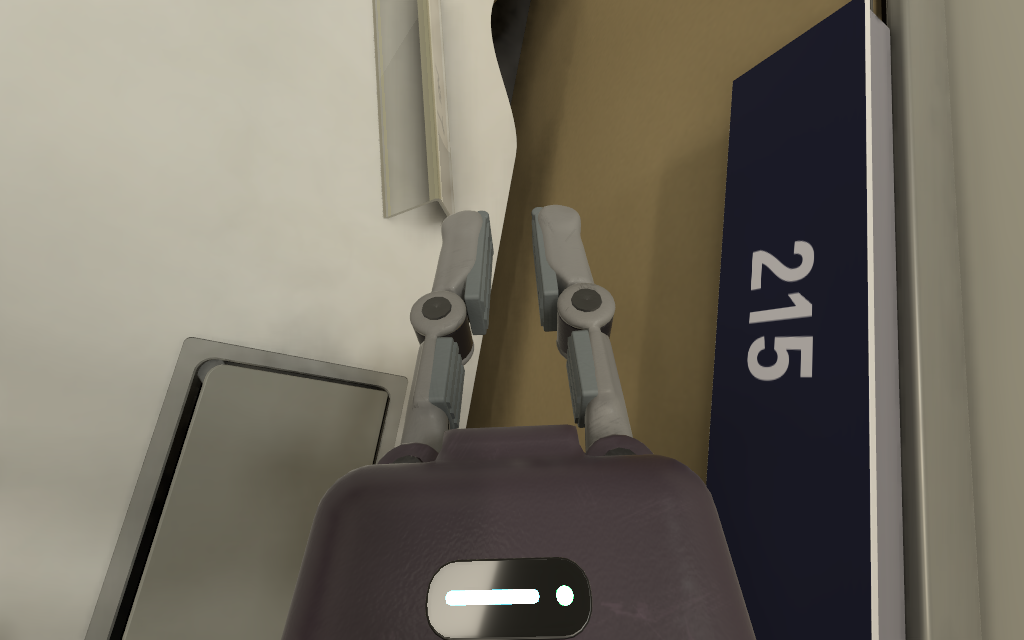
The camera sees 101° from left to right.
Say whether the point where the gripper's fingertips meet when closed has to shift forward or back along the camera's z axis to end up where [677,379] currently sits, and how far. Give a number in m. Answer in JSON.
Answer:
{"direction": "forward", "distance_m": 0.076}

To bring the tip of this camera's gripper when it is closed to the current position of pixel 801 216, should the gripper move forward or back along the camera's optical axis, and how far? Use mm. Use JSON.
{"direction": "forward", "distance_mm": 22}

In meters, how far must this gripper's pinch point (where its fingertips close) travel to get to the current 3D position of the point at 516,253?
0.285

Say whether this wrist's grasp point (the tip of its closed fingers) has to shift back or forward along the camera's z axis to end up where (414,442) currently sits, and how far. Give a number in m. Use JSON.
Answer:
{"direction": "back", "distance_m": 0.043}

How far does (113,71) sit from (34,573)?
0.279 meters

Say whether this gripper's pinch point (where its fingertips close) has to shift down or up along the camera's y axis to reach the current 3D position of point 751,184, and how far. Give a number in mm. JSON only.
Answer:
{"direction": "up", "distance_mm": 33}

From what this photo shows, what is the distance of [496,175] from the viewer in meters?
0.362

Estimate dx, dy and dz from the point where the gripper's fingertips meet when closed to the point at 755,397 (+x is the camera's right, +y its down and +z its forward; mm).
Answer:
(80, 44, 22)

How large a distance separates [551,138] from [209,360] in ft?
1.054

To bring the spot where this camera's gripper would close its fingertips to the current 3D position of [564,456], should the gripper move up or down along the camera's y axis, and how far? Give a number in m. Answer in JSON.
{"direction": "down", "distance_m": 0.038}

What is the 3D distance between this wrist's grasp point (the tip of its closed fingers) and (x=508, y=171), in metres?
0.273

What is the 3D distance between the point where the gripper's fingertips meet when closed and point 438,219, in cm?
23.1

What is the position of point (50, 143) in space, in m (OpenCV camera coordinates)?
(-0.257, -0.098, 0.237)

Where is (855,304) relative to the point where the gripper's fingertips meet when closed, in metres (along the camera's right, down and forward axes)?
(0.097, 0.014, 0.002)

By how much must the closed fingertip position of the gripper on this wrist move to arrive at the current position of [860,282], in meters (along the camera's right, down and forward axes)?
(0.099, 0.007, 0.002)

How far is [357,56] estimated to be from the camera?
320 mm

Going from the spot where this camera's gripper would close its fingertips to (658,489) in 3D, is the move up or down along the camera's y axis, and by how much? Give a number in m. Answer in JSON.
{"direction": "down", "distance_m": 0.040}

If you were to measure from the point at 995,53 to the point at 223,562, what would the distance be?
1.318ft

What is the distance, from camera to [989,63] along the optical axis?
0.515 ft

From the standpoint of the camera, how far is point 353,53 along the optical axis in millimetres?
319
